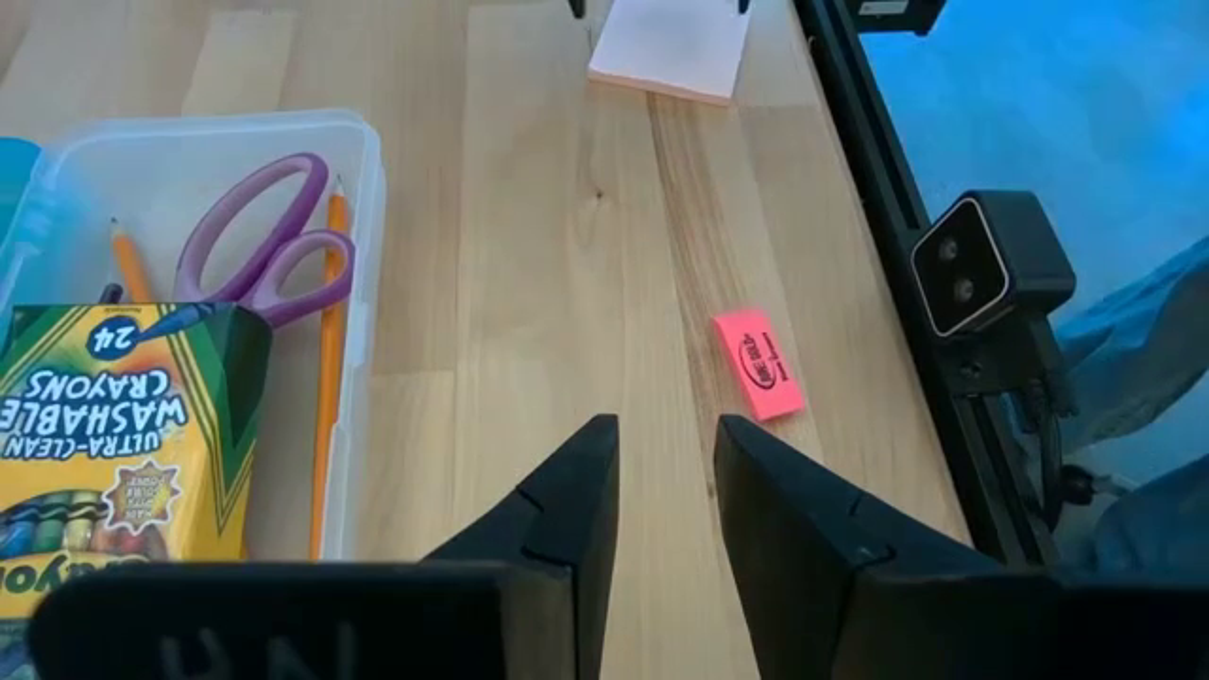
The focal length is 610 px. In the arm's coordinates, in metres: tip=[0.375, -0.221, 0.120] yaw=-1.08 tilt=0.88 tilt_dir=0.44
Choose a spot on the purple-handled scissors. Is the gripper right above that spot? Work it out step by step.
Purple-handled scissors: at (255, 237)
Where the gripper would land: (620, 572)
Gap right in the image ~ -0.159 m
Gap up in the image ~ 0.137 m
Image right, in the arm's axes = (cos(yaw), sin(yaw)) = (cos(-1.08), sin(-1.08)) = (0.471, -0.882)
Image up, in the arm's axes = (-sin(yaw), cos(yaw)) = (0.882, 0.471)
Move = gap right * image right + gap up * image up = -0.159 * (0.471, -0.882) + 0.137 * (0.882, 0.471) = (0.046, 0.205) m
New position = tip + move = (0.375, -0.221) + (0.046, 0.205) = (0.421, -0.016) m
Distance to move = sqrt(0.046**2 + 0.205**2) = 0.210 m
Lined up (within 0.02 m)? 0.210 >= 0.02, so no
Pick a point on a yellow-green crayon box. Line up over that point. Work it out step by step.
Yellow-green crayon box: at (104, 425)
Where the gripper would land: (620, 572)
Gap right in the image ~ -0.161 m
Gap up in the image ~ 0.034 m
Image right, in the arm's axes = (cos(yaw), sin(yaw)) = (cos(-1.08), sin(-1.08)) = (0.471, -0.882)
Image up, in the arm's axes = (-sin(yaw), cos(yaw)) = (0.882, 0.471)
Move = gap right * image right + gap up * image up = -0.161 * (0.471, -0.882) + 0.034 * (0.882, 0.471) = (-0.046, 0.158) m
New position = tip + move = (0.375, -0.221) + (-0.046, 0.158) = (0.329, -0.063) m
Distance to move = sqrt((-0.046)**2 + 0.158**2) = 0.165 m
Lined up to begin with (within 0.02 m)? 0.165 >= 0.02, so no
